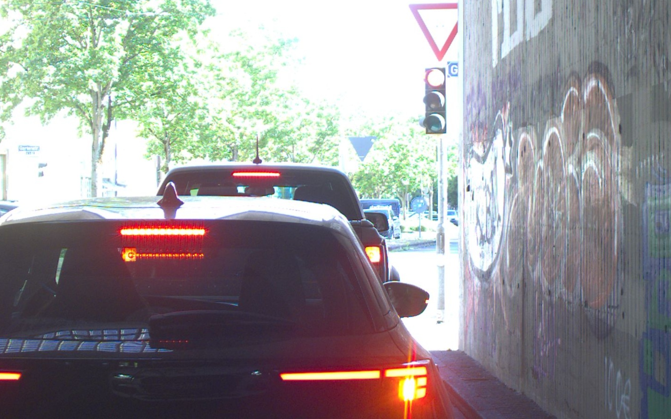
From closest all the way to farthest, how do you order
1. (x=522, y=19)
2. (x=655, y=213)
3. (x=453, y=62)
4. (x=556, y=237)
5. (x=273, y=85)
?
(x=655, y=213)
(x=556, y=237)
(x=522, y=19)
(x=453, y=62)
(x=273, y=85)

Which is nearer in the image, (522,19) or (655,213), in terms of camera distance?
(655,213)

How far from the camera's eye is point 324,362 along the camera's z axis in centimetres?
438

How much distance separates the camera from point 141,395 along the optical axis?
13.8 ft

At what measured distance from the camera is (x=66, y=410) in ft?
14.2

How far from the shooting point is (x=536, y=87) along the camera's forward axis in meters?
12.0

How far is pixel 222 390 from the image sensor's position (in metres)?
4.15

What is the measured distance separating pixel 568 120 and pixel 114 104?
48467 mm

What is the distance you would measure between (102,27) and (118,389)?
54877mm

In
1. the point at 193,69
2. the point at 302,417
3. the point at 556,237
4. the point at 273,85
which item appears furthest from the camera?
the point at 273,85

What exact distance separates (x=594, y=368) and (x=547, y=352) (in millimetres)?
1721

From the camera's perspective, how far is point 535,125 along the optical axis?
1203 centimetres

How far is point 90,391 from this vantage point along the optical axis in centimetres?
428

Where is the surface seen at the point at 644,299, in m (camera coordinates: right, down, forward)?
(1.61, 0.47, 8.39)

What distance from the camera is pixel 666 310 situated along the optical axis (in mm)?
7888

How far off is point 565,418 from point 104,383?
6843 millimetres

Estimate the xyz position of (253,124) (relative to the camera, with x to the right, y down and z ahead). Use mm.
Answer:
(-4053, -4146, 79131)

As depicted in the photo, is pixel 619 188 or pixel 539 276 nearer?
pixel 619 188

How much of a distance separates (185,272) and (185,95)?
56.2 meters

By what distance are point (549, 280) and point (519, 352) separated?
62.6 inches

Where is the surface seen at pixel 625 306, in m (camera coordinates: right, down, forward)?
(1.61, 0.53, 8.93)

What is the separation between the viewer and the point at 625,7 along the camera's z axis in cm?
889

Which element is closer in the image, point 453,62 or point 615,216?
point 615,216
